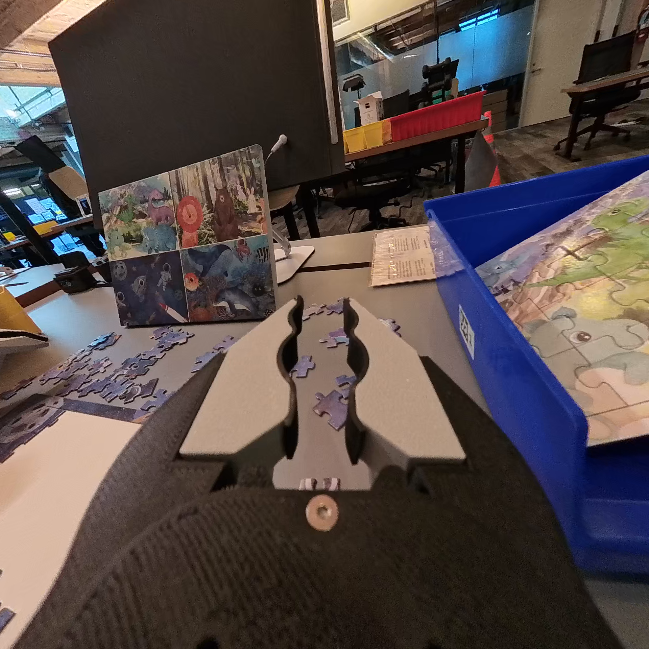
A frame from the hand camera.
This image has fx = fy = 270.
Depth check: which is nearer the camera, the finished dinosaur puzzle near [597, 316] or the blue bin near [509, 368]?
The blue bin.
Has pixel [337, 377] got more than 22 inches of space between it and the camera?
Nope.
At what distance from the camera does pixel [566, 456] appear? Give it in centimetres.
Approx. 9.1 centimetres.
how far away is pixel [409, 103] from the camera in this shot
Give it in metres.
Approx. 1.956 metres.
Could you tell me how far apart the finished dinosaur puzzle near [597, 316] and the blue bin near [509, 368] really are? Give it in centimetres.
Approx. 11.6 centimetres.
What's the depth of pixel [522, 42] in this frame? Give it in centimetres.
Approx. 466.1 centimetres.
